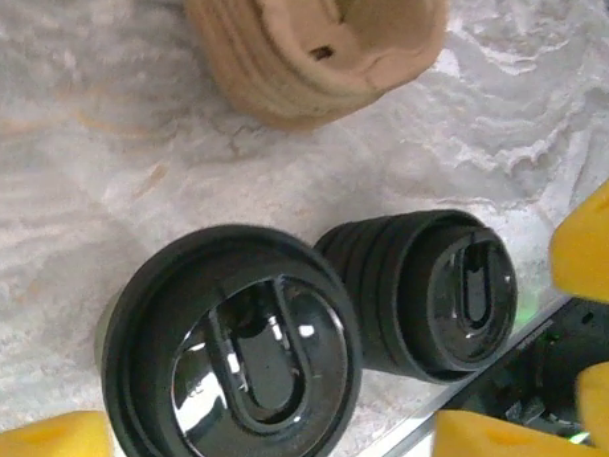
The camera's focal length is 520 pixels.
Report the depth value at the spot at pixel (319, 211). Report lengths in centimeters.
~31.8 cm
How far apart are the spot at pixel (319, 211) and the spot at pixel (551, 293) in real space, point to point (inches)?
~8.6 in
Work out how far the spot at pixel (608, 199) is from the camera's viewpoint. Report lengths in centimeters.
~11.8 cm
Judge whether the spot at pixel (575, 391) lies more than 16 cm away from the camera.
yep
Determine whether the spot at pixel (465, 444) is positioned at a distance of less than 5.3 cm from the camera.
nope
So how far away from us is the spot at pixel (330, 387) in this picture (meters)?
~0.165 m
